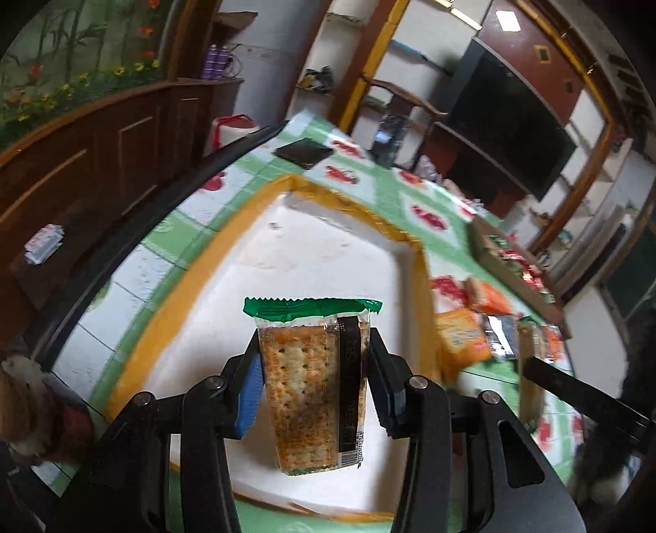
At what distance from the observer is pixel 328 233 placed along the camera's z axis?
0.968 ft

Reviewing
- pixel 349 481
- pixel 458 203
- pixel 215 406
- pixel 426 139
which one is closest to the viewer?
pixel 215 406

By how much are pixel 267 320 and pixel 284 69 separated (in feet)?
5.659

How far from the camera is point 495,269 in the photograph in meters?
0.404

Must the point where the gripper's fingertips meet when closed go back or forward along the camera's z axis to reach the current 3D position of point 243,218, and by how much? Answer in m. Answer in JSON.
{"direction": "forward", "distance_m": 0.074}

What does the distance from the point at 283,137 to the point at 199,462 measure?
0.565m

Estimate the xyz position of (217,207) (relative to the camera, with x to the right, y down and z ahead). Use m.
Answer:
(-0.110, -0.069, 0.263)

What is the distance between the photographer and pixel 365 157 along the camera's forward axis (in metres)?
0.605

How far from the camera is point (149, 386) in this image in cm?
12.1

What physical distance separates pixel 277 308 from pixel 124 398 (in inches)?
3.78

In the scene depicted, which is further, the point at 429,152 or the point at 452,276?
the point at 429,152

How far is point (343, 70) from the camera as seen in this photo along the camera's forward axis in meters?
1.172

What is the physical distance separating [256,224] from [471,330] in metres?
0.262

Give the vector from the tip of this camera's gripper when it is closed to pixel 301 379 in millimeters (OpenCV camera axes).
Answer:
(-6, 11, -32)

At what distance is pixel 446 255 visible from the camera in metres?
0.383

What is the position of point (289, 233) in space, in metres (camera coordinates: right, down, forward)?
(-0.028, -0.039, 0.273)

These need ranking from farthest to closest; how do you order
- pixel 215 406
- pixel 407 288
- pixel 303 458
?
pixel 407 288 → pixel 303 458 → pixel 215 406

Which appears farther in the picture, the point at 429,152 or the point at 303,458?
the point at 429,152

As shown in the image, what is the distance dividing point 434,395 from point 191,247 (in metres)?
0.220

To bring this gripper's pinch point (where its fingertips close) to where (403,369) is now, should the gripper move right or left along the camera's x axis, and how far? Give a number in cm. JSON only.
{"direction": "right", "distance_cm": 3.3}

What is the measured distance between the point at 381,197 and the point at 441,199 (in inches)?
10.69

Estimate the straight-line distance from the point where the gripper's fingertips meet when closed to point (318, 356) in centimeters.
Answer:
3.2

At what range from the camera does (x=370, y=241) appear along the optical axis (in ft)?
1.015

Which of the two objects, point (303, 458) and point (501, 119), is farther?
point (501, 119)

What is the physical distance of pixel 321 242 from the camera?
28.0cm

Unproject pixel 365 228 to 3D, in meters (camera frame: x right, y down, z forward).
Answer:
(0.060, -0.050, 0.303)

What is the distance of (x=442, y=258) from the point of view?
1.214 ft
